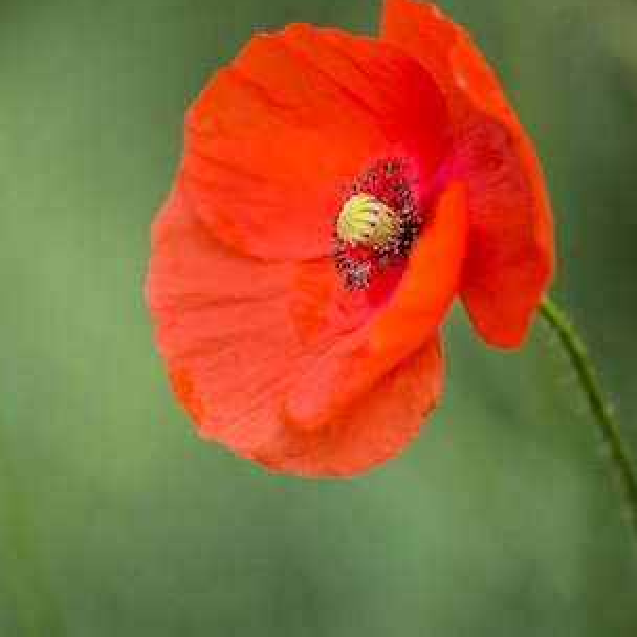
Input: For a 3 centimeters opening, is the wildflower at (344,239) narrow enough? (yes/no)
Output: no
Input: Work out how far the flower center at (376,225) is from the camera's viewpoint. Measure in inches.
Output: 13.2
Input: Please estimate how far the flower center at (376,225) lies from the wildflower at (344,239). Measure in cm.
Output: 0.5
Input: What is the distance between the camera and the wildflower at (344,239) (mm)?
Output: 338
